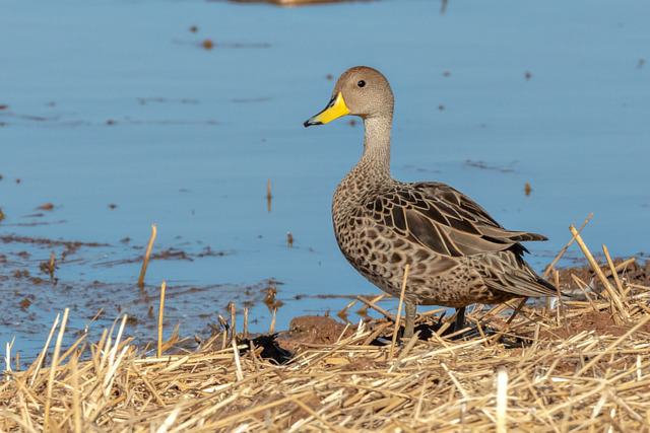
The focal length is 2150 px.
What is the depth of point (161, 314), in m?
9.02
